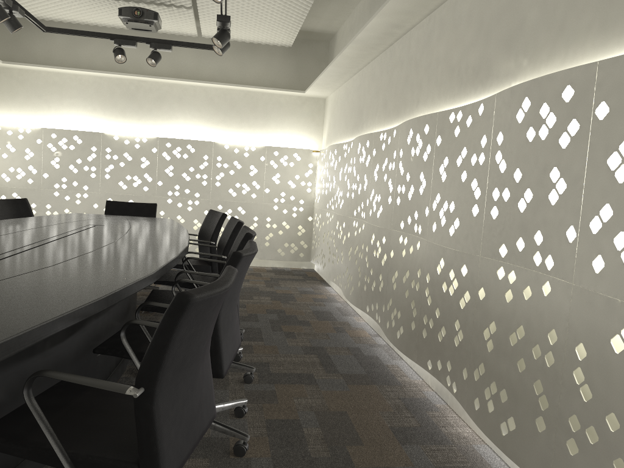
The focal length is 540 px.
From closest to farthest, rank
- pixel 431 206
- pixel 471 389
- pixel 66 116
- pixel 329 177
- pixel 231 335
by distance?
pixel 231 335 → pixel 471 389 → pixel 431 206 → pixel 329 177 → pixel 66 116

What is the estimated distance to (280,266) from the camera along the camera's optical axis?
645cm

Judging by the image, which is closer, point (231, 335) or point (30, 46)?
point (231, 335)

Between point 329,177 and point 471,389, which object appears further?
point 329,177

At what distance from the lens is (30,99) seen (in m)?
5.83

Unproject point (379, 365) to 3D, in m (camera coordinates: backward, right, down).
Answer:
(-3.09, 0.39, 0.75)

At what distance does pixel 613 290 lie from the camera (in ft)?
4.65

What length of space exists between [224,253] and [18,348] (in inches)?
83.0

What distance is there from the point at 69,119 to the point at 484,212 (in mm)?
5149

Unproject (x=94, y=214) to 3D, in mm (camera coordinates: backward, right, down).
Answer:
(-4160, -1677, -148)

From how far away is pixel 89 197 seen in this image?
5.90 meters

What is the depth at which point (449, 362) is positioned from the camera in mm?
2597

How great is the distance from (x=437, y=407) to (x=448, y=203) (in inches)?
37.7

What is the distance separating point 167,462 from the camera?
1.19 meters

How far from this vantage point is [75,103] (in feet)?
19.4

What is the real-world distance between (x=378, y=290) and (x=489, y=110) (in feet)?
5.51

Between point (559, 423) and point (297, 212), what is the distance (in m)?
4.81

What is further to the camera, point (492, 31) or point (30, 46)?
point (30, 46)

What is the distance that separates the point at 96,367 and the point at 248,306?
2127mm

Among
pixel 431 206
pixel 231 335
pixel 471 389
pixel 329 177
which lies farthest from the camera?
pixel 329 177

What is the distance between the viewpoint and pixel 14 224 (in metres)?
3.09

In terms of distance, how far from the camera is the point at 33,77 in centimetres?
582

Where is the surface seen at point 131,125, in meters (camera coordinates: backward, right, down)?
(-6.02, -2.01, -1.21)
